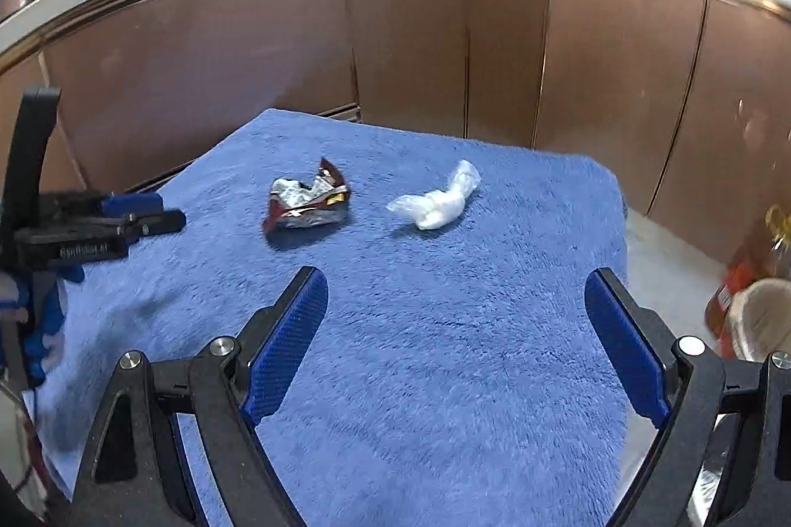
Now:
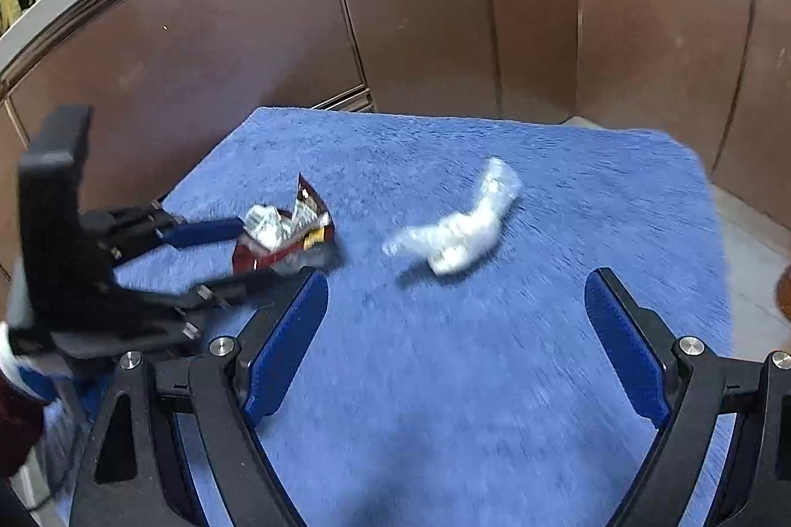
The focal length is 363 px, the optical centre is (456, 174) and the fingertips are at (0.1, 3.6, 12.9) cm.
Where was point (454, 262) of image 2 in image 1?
[433, 222]
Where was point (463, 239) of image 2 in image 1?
[440, 207]
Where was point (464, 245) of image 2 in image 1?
[440, 211]
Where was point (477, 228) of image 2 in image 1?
[450, 202]
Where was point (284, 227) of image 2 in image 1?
[304, 196]
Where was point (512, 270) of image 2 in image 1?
[473, 234]
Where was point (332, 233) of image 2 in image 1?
[348, 197]
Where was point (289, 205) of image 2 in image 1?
[308, 181]
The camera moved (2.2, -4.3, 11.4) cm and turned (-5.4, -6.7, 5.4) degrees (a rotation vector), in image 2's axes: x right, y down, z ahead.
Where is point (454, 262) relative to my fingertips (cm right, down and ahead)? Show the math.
Same point in image 1: (433, 222)
Lens distortion: small
Corrected for the turn = (433, 222) rotated by (5.4, 6.7, -5.4) degrees = (478, 187)
Parallax in y = 187 - 262 = -75 px
Pixels from centre = 187 - 174 = 13 px
Depth = (focal length * move down - pixels from centre * move ahead) / parallax = (363 * (-4.3) - 13 * 11.4) / (-75) = (-1560.9 - 148.2) / (-75) = -1709.1 / (-75) = 22.8 cm
Right of the camera = (x - centre x) * depth / focal length = (454 - 456) * 22.8 / 363 = -0.1 cm
Down from the camera = (y - centre y) * depth / focal length = (262 - 174) * 22.8 / 363 = 5.5 cm
From the fingertips = (right, down, depth) - fingertips = (-0.1, 5.5, 22.8) - (0.1, 3.6, 12.9) = (-0.2, 1.9, 9.9) cm
Would closing now pinch that exact spot? no
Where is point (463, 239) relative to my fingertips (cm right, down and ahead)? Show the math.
Same point in image 1: (440, 207)
Lens distortion: small
Corrected for the turn = (440, 207) rotated by (5.4, 6.7, -5.4) degrees = (484, 172)
Parallax in y = 172 - 239 = -67 px
Pixels from centre = 172 - 174 = -2 px
Depth = (focal length * move down - pixels from centre * move ahead) / parallax = (363 * (-4.3) - (-2) * 11.4) / (-67) = (-1560.9 - (-22.8)) / (-67) = -1538.1 / (-67) = 23.0 cm
Right of the camera = (x - centre x) * depth / focal length = (463 - 456) * 23.0 / 363 = 0.4 cm
Down from the camera = (y - centre y) * depth / focal length = (239 - 174) * 23.0 / 363 = 4.1 cm
From the fingertips = (right, down, depth) - fingertips = (0.4, 4.1, 23.0) - (0.1, 3.6, 12.9) = (0.3, 0.5, 10.1) cm
Would closing now pinch that exact spot? no
